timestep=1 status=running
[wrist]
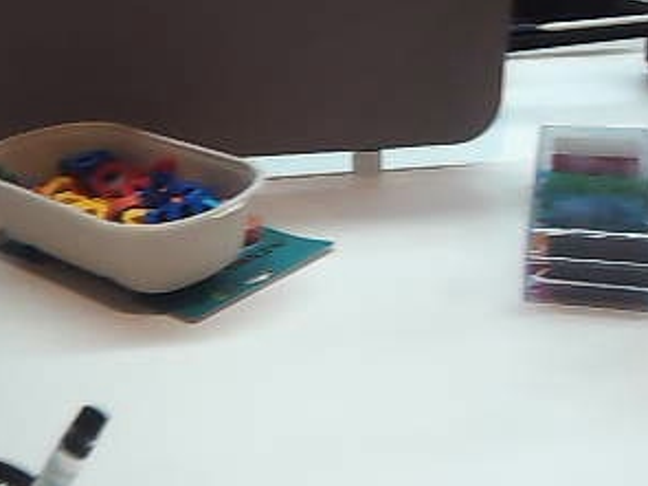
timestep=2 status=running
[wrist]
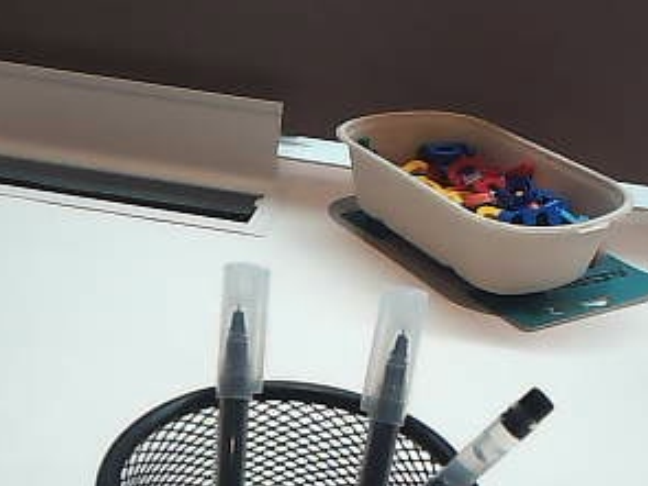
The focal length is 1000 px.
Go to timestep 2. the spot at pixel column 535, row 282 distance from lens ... 54 centimetres
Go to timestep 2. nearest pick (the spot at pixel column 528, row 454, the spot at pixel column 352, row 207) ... The spot at pixel column 528, row 454
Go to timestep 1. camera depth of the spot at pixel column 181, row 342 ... 52 centimetres
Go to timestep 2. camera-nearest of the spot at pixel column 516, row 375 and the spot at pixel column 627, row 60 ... The spot at pixel column 516, row 375
